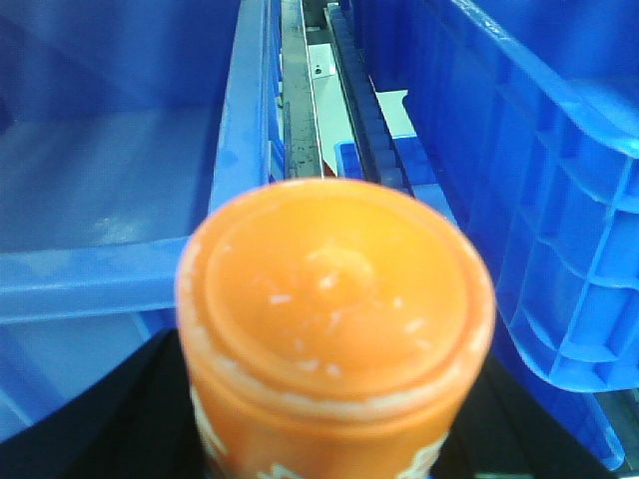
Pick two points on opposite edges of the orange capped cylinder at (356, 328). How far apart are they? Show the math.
True size: about 4.8 cm
Edges: (178, 328), (493, 328)
Size in pixels = 493 - 178 = 315 px
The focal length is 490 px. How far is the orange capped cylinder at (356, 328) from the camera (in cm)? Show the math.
Distance = focal length * true size / size in pixels = 490 * 4.8 / 315 = 7.5 cm
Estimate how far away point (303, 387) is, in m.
0.07
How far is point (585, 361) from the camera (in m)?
0.28
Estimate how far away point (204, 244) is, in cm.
8.0
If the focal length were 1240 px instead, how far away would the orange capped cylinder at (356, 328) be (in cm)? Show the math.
Distance = focal length * true size / size in pixels = 1240 * 4.8 / 315 = 18.9 cm
